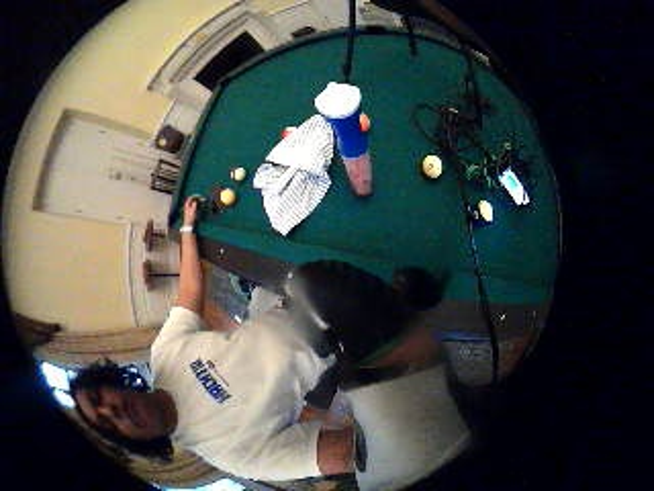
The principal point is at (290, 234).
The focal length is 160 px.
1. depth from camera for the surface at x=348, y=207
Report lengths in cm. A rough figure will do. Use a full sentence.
The surface at x=348, y=207 has a depth from the camera of 37 centimetres.
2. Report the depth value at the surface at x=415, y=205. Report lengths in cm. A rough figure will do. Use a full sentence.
The surface at x=415, y=205 has a depth from the camera of 29 centimetres.
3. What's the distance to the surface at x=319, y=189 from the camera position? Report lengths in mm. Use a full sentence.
The camera is separated from the surface at x=319, y=189 by 412 millimetres.
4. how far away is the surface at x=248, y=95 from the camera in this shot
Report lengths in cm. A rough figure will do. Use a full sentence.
Along the camera's viewing axis, the surface at x=248, y=95 is 66 centimetres out.
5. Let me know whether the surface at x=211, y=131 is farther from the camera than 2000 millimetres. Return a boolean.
false
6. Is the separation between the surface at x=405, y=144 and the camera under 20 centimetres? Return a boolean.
false
